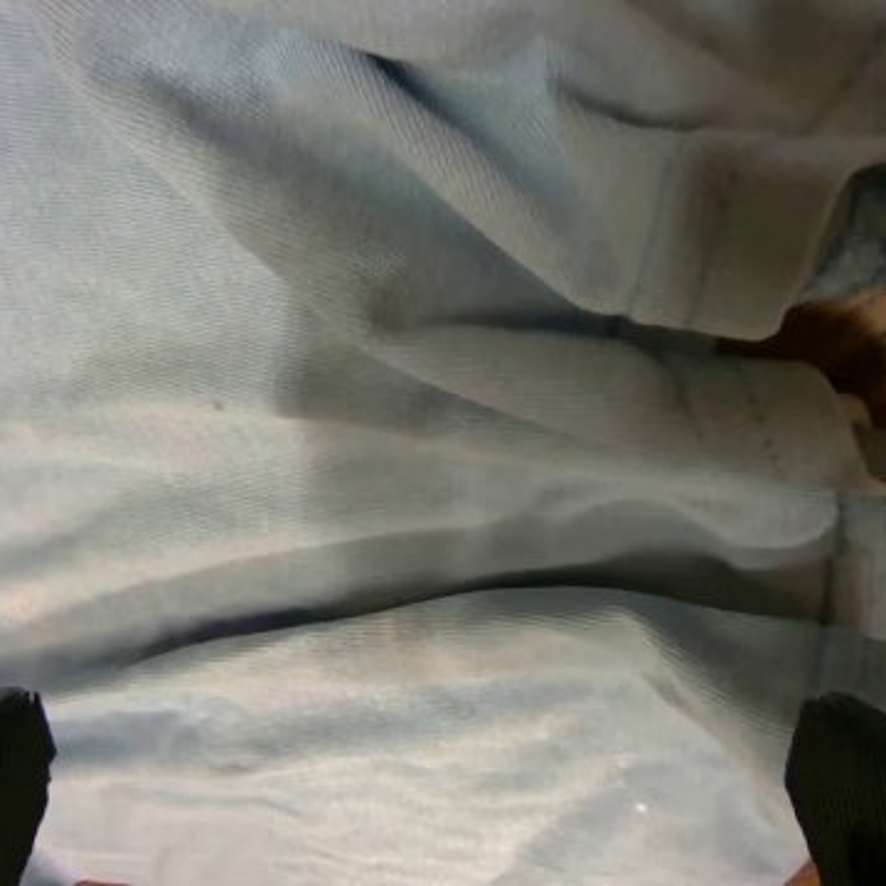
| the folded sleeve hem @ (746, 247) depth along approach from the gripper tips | 3.0 cm |
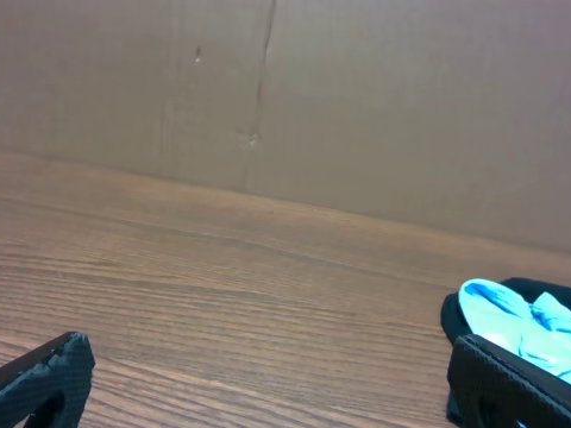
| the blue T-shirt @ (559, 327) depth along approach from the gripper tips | 23.8 cm |
